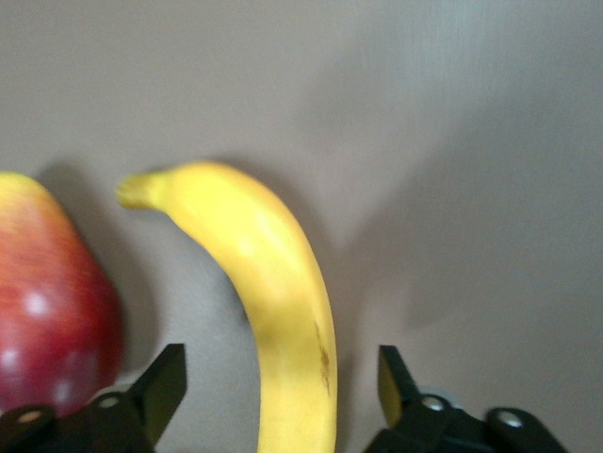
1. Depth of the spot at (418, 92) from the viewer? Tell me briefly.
The spot at (418, 92) sits 0.167 m from the camera.
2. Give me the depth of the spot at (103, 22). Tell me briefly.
The spot at (103, 22) appears at a camera distance of 0.182 m.
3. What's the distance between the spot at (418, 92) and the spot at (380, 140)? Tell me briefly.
Straight-line distance, the spot at (418, 92) to the spot at (380, 140): 0.028 m.
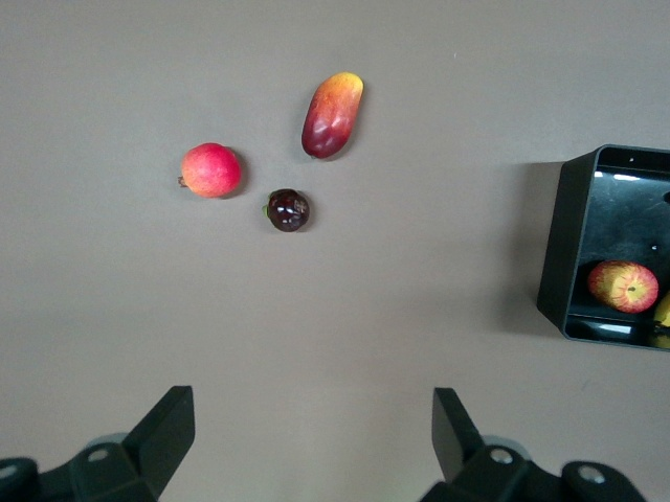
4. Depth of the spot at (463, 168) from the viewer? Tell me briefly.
The spot at (463, 168) sits 0.582 m from the camera.
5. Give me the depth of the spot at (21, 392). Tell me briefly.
The spot at (21, 392) appears at a camera distance of 0.678 m.
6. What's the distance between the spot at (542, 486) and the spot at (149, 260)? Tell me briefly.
Straight-line distance, the spot at (542, 486) to the spot at (149, 260): 0.637 m.
